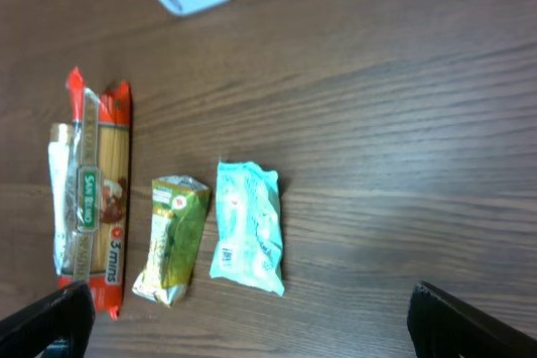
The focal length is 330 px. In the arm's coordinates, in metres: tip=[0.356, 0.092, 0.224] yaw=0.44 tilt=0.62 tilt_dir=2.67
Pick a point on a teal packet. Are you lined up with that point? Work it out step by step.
Teal packet: pixel (250, 227)
Going straight down, the gripper lands at: (348, 228)
Offset right in the picture ≈ -0.091 m
Offset up in the picture ≈ -0.001 m
Picture right, in the arm's axes = (cos(yaw), sin(yaw)) = (cos(0.44), sin(0.44)) = (0.905, 0.426)
Picture up, in the arm's axes = (-sin(yaw), cos(yaw)) = (-0.426, 0.905)
Move = offset right × picture right + offset up × picture up = -0.091 × (0.905, 0.426) + (-0.001) × (-0.426, 0.905) = (-0.082, -0.040) m
New position = tip + move = (0.356, 0.092) + (-0.082, -0.040) = (0.274, 0.052) m
Distance to move = √((-0.082)² + (-0.040)²) = 0.091 m
Lined up (within 0.02 m)? 0.091 ≥ 0.02, so no
